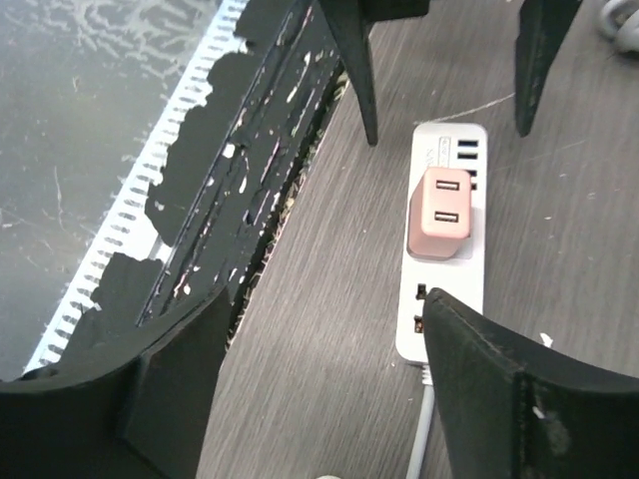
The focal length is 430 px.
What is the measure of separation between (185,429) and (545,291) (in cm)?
24.4

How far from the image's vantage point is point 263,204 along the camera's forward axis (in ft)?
1.074

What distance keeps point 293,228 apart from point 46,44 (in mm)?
313

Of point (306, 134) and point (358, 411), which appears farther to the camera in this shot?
point (306, 134)

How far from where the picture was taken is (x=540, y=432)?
0.062 m

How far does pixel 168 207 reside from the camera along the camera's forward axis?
1.095 feet

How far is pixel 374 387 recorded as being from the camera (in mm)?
272

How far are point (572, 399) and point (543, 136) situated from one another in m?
0.298

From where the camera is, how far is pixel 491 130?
0.314 meters

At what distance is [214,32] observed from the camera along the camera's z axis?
384mm

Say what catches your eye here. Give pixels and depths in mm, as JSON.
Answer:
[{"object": "chipped black mat", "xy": [243, 170], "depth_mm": 338}, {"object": "pink plug", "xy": [439, 212], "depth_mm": 221}, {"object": "white power strip", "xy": [457, 269], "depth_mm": 256}]

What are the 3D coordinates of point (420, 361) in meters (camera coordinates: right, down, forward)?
(0.058, 0.070, 0.244)

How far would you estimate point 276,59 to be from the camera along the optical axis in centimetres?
36.5

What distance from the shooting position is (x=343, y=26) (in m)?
0.219

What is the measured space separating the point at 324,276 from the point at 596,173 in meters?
0.201

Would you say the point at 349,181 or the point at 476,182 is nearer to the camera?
the point at 476,182

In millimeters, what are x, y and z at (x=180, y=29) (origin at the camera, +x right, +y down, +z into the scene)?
(-125, -189, 391)
